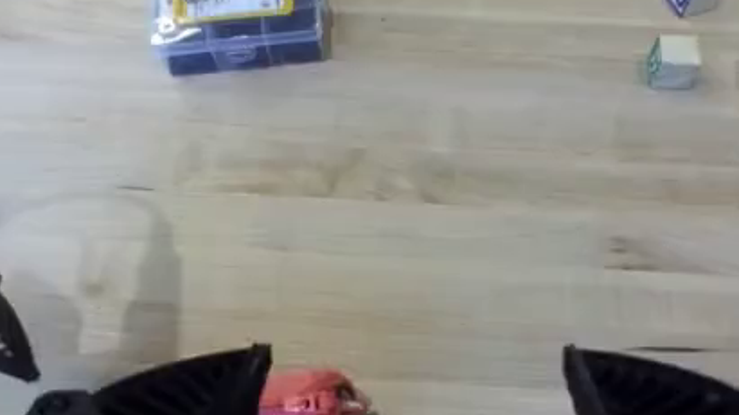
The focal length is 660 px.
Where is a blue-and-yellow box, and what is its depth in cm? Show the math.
Position in the image: (238, 26)
Edges: (153, 31), (329, 31)
Size in the image = 329 - 153 = 176 px
Real size ≈ 13.7 cm
Distance = focal length × real size / size in the image = 660 × 13.7 / 176 = 51.4 cm
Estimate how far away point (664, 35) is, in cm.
54.8
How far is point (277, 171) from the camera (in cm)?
50.3
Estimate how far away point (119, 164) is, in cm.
50.7
